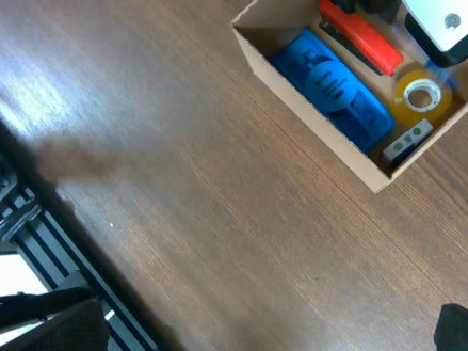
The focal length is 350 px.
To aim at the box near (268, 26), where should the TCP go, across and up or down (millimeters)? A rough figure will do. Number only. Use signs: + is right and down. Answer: (-7, -78)
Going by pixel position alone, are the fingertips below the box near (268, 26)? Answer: yes
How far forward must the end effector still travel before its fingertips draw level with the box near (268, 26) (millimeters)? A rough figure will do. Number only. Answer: 302
